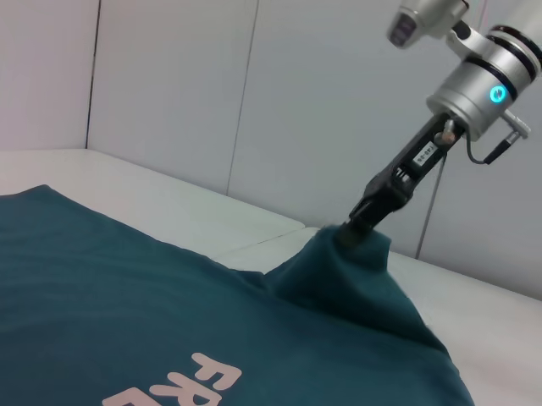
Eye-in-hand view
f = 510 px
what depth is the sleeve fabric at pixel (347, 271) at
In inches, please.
Approx. 21.4 in.
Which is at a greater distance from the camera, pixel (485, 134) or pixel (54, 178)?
Pixel (54, 178).
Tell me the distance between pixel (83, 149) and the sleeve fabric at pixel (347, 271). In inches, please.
Approx. 33.0 in.
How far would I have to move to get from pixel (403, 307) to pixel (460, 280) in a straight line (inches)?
Approx. 11.8 in.
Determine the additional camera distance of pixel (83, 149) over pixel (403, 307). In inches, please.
Approx. 25.6 in.
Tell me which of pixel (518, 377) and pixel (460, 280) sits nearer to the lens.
Pixel (518, 377).
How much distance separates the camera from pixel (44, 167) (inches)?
Approx. 38.0 in.
